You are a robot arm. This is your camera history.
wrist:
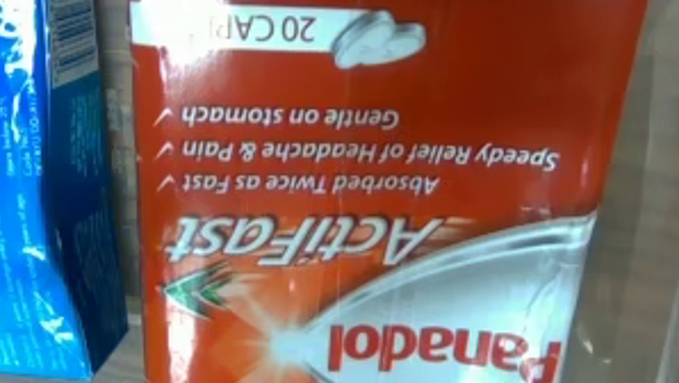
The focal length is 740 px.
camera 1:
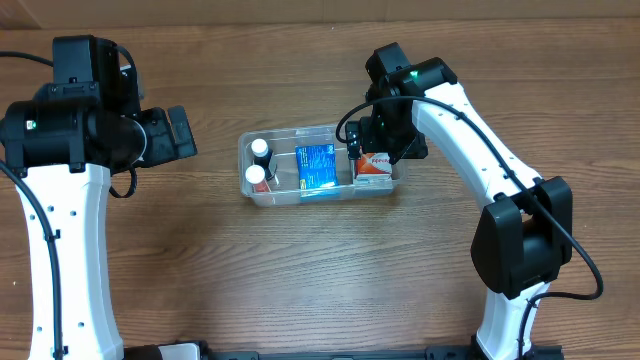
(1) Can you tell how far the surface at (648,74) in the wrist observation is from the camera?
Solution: 17.4 centimeters
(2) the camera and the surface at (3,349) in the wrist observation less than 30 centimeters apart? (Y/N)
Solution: Y
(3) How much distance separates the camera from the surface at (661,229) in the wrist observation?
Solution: 18.6 centimeters
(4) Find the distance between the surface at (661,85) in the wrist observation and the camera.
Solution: 17.5 centimeters
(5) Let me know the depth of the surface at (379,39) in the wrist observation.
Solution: 12.9 centimeters
